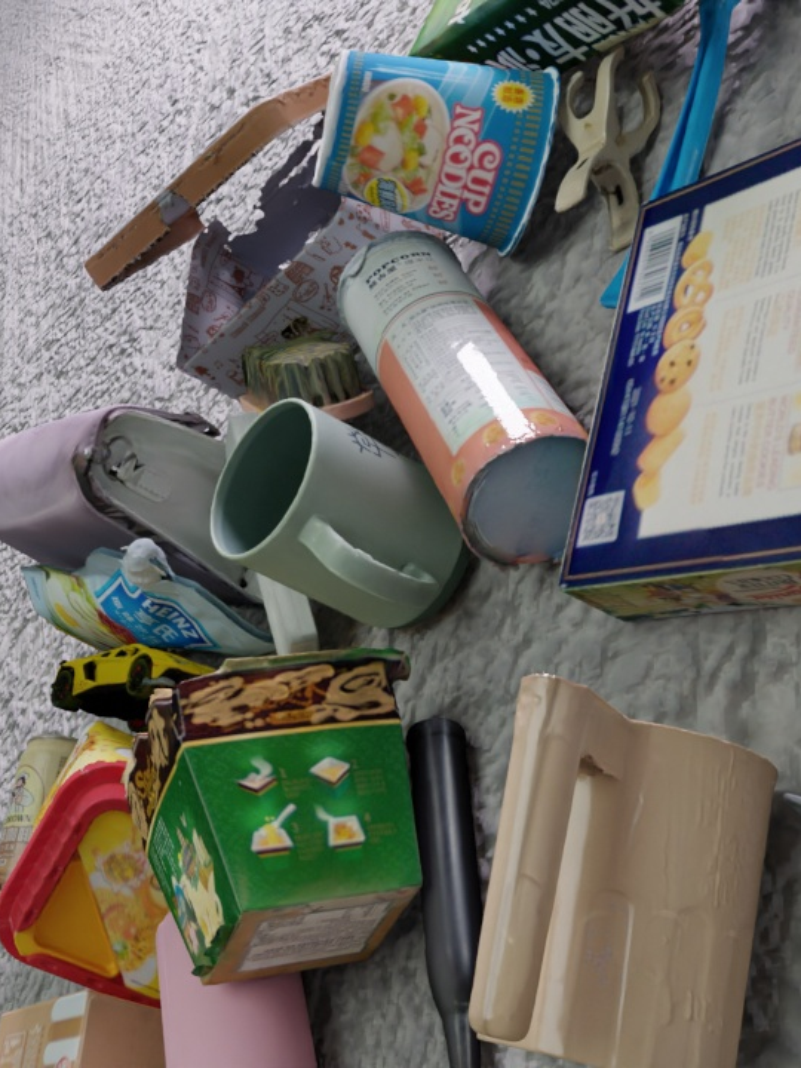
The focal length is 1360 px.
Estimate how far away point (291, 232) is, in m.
0.760
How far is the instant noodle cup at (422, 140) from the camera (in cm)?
70.5
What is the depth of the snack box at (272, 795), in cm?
58.7
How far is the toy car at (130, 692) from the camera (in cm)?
80.1
